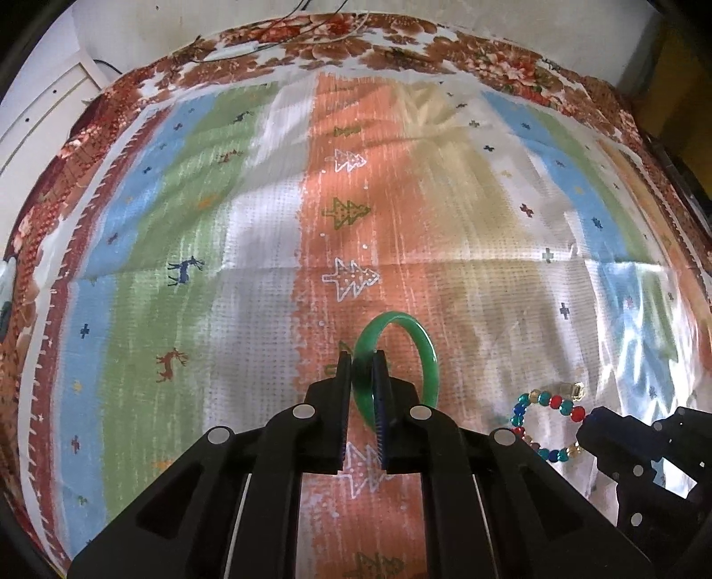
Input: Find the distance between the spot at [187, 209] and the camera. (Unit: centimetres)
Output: 22.7 cm
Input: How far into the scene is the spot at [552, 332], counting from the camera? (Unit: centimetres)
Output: 19.1 cm
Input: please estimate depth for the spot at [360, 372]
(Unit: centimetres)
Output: 11.7 cm
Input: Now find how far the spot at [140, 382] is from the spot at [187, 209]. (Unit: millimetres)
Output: 171 mm
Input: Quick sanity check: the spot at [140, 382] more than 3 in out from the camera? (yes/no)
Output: yes
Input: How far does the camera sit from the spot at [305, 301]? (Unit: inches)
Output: 7.7 in
